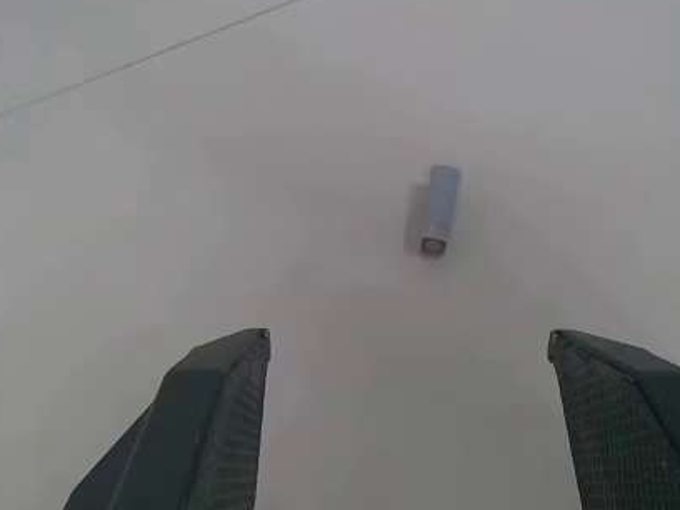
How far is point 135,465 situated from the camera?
0.215 feet

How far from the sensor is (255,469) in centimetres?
8.7

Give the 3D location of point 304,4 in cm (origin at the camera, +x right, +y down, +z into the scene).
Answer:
(-1.5, -10.6, 28.4)

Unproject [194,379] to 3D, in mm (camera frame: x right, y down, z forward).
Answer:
(-17, 15, 76)

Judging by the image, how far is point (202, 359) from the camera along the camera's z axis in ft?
0.268

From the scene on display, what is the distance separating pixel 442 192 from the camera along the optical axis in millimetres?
203

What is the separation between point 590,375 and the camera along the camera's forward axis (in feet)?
0.284

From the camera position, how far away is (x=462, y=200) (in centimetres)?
20.5

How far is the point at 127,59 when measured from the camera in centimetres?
25.4

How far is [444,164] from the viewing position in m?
0.216

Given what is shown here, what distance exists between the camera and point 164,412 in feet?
0.234

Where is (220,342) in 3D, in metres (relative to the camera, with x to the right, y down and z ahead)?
(-0.016, 0.012, 0.091)
